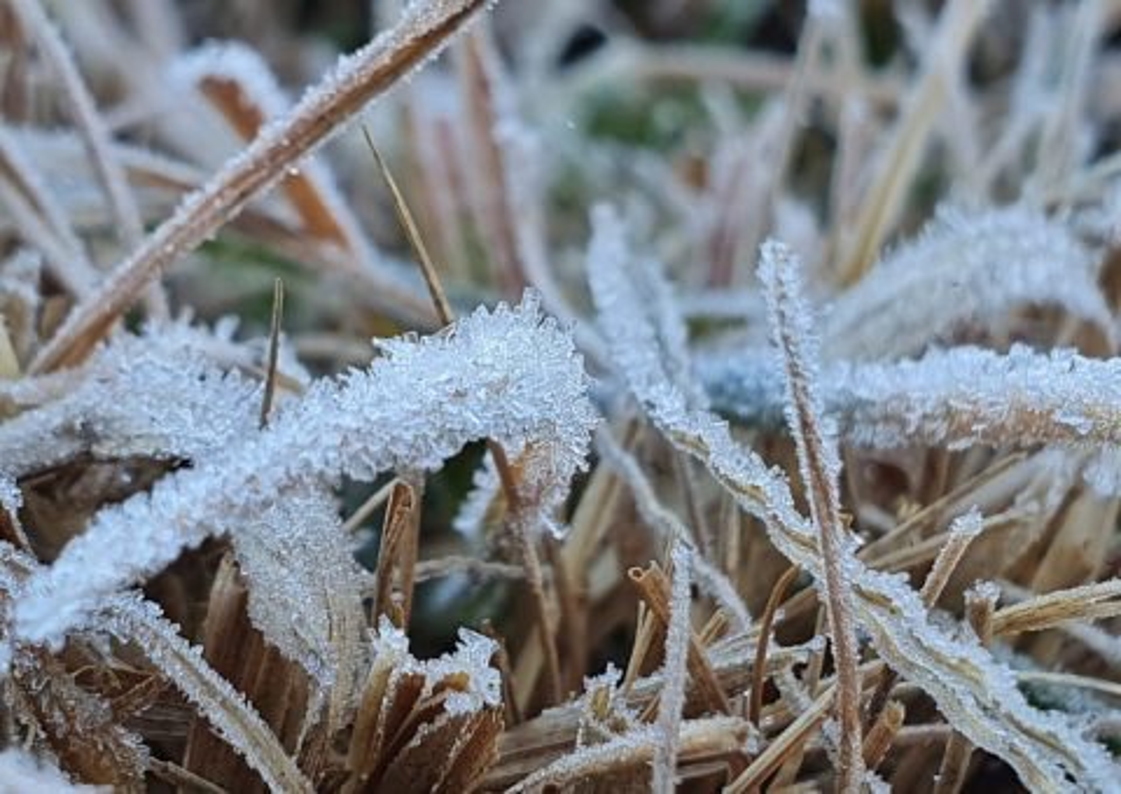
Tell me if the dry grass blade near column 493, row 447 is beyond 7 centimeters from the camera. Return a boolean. True
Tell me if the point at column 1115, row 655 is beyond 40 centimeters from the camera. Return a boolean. False
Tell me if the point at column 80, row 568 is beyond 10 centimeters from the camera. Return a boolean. True
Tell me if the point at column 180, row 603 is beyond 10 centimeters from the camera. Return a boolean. True
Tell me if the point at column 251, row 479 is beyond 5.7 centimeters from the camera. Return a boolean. True
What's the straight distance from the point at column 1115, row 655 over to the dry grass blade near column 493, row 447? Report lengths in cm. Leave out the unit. 4.6
